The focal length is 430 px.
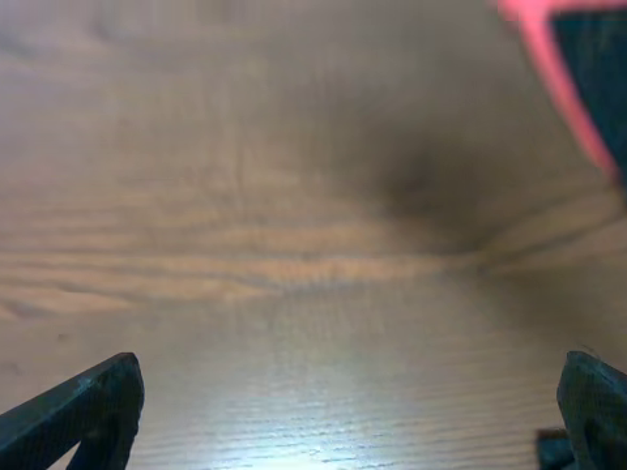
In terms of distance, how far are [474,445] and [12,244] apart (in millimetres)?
363

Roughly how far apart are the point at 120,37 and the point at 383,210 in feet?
0.893

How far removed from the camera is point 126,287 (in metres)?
0.318

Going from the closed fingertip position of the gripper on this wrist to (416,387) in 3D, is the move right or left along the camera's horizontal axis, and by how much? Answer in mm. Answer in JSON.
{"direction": "right", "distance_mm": 59}

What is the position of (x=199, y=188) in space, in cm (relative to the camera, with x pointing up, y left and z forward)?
(3.5, 8.5, 32.8)

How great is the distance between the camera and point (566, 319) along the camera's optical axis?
264 millimetres

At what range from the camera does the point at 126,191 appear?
337 millimetres

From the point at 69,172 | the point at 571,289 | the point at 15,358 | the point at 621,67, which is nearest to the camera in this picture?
the point at 571,289

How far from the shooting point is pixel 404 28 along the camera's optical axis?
333 mm

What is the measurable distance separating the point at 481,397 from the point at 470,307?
0.187ft

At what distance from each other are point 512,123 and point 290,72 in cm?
17.6

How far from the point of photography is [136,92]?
0.357m

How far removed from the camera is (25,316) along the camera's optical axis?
0.325m

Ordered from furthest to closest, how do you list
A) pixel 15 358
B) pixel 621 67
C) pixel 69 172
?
1. pixel 69 172
2. pixel 15 358
3. pixel 621 67

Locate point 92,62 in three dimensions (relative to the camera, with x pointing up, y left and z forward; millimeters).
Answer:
(147, 186, 371)

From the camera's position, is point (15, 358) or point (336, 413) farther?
point (15, 358)

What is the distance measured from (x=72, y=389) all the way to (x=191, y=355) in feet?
0.759

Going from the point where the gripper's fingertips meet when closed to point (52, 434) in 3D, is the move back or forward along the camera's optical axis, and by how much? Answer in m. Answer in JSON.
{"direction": "back", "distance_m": 0.023}

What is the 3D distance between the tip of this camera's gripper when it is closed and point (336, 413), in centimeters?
19.8

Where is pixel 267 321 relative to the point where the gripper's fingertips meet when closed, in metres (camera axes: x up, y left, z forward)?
(-0.025, 0.039, 0.201)

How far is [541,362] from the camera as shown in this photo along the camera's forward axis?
0.261 m

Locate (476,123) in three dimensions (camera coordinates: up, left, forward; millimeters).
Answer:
(83, -121, 305)

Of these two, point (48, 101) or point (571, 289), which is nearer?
point (571, 289)

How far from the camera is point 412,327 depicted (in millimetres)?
280

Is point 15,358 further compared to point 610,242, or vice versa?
point 15,358

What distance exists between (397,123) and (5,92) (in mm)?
331

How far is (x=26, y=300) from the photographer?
32.8 centimetres
